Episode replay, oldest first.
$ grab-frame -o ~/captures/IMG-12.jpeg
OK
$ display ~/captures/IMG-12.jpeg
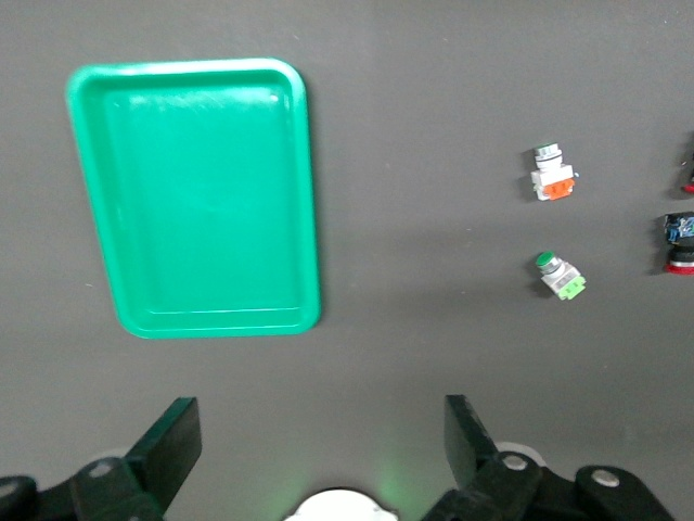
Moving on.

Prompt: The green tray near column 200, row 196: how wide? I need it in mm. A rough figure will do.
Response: 269

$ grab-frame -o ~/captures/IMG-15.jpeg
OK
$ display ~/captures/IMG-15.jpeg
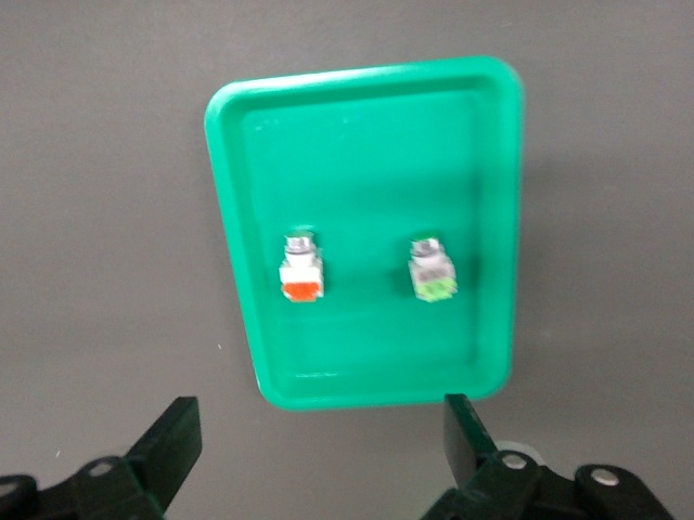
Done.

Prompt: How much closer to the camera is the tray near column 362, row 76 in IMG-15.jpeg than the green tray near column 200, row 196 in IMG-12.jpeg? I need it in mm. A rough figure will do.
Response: 184

